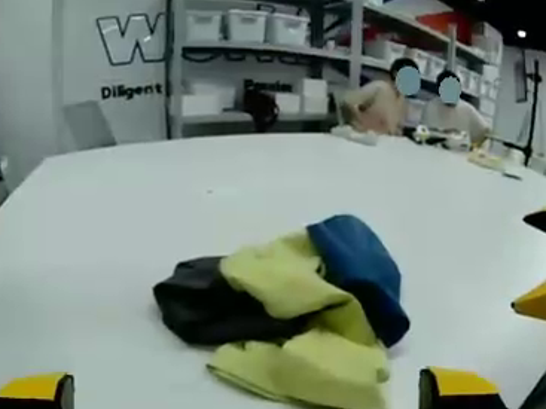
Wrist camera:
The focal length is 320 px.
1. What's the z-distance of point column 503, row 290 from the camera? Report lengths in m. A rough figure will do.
about 0.36 m
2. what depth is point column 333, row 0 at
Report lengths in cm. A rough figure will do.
about 241 cm
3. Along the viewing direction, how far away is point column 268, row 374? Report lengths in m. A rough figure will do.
about 0.22 m
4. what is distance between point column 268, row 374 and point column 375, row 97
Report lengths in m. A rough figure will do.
about 2.20 m
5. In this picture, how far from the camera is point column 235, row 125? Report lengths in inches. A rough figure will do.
about 104 in
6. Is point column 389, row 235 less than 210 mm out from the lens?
no
